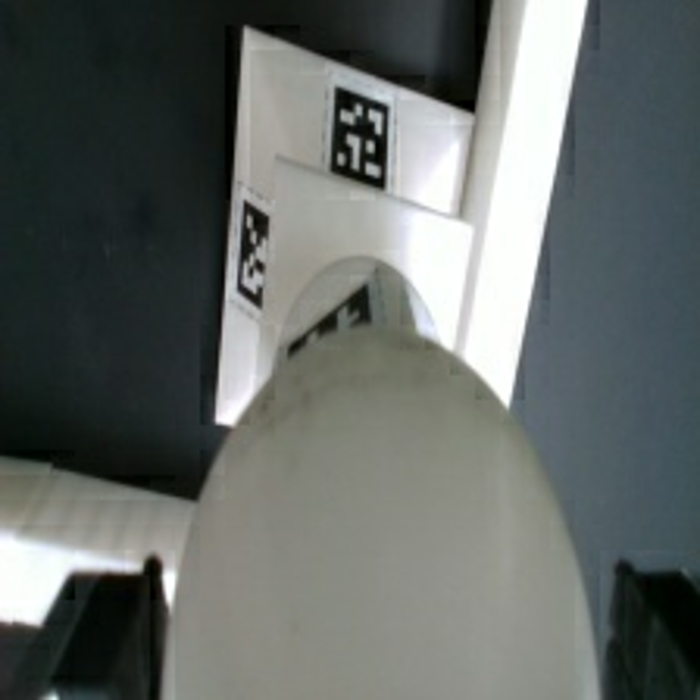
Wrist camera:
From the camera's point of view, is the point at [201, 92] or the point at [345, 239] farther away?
It would be the point at [201, 92].

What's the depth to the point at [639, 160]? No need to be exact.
The point at [639, 160] sits about 0.21 m away.

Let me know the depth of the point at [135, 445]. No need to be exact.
The point at [135, 445] sits about 0.20 m away.

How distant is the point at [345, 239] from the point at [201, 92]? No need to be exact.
About 0.08 m apart.

